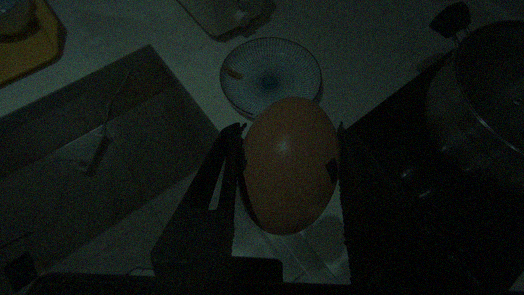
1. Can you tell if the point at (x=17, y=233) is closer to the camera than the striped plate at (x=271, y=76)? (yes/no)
no
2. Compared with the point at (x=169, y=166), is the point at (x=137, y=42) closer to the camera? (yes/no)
yes
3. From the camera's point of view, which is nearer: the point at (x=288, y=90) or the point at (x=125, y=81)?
point at (x=288, y=90)
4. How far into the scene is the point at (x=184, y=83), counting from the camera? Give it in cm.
50.1
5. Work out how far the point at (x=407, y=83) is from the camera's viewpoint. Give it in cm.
50.3
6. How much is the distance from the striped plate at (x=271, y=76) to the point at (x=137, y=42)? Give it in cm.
29.0
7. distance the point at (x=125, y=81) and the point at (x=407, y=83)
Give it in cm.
150.8
